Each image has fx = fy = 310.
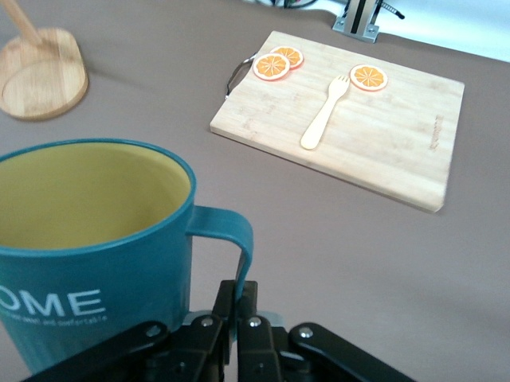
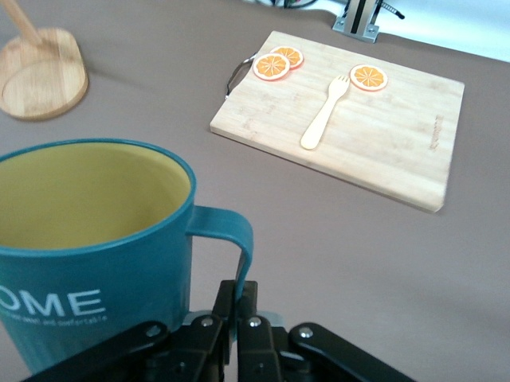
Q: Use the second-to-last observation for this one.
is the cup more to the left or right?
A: Left
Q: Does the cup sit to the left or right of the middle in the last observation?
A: Left
